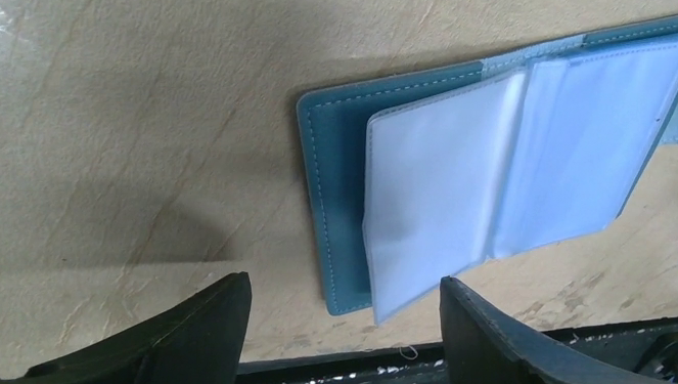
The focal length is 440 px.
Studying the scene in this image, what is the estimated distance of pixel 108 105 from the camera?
0.375 ft

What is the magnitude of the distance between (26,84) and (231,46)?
47 millimetres

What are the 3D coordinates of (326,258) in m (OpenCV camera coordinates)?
(-0.004, 0.025, 0.163)

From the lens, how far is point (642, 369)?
38.7cm

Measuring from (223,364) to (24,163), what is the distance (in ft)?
0.238

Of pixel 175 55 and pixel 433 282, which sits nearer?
pixel 175 55

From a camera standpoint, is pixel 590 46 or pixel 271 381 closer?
pixel 590 46

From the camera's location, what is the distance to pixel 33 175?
0.119m

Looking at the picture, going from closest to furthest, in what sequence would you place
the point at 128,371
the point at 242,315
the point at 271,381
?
1. the point at 128,371
2. the point at 242,315
3. the point at 271,381

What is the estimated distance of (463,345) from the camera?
10.8cm

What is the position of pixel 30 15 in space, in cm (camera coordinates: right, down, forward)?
(-6.5, -3.7, 9.8)

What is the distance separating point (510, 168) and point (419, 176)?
0.045m

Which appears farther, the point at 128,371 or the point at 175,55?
the point at 175,55

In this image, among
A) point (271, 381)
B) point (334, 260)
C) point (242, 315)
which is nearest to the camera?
point (242, 315)

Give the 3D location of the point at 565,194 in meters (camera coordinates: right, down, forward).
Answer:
(0.098, 0.001, 0.184)

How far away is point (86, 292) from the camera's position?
148mm

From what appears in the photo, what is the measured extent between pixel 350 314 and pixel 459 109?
0.370 ft

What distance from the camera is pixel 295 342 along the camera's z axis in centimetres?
20.4

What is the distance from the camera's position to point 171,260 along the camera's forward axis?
0.151 meters

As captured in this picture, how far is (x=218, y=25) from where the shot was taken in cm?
11.0

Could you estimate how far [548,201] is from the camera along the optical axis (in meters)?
0.184

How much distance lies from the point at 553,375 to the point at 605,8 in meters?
0.131

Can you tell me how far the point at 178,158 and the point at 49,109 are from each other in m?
0.032
